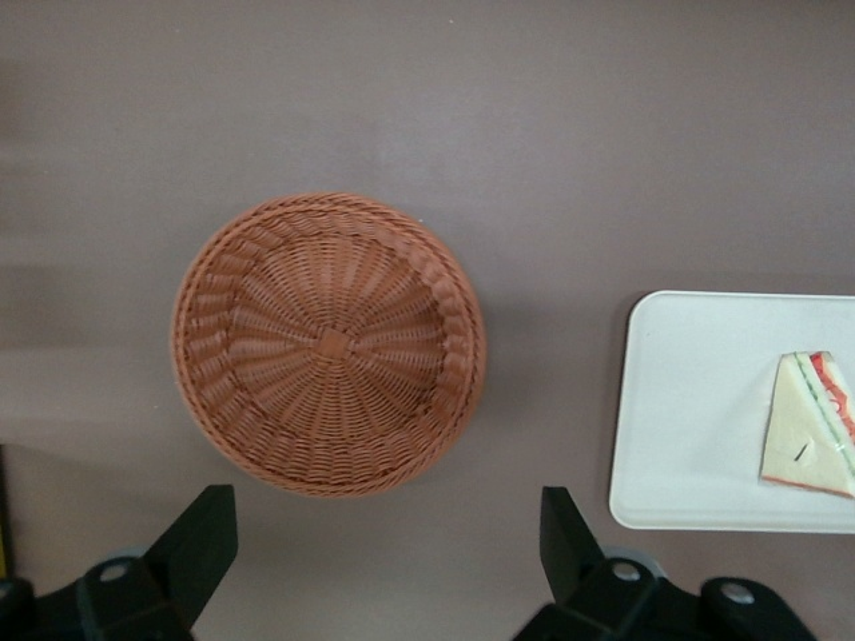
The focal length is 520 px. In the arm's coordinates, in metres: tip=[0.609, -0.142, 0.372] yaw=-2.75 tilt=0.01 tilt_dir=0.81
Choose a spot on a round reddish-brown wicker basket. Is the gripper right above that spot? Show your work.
Round reddish-brown wicker basket: pixel (330, 343)
Where the gripper would land: (421, 318)
Offset right in the image ~ -0.092 m
Offset up in the image ~ -0.026 m
Image right, in the arm's axes = (cos(yaw), sin(yaw)) = (cos(-2.75), sin(-2.75)) = (-0.924, -0.382)
Image up, in the arm's axes = (-sin(yaw), cos(yaw)) = (0.382, -0.924)
Move = offset right * image right + offset up * image up = -0.092 * (-0.924, -0.382) + (-0.026) * (0.382, -0.924) = (0.075, 0.059) m
Goal = tip + move = (0.609, -0.142) + (0.075, 0.059) = (0.684, -0.083) m
Distance to move = sqrt(0.075**2 + 0.059**2) = 0.095 m
Lined up (within 0.02 m)? 0.095 >= 0.02, so no
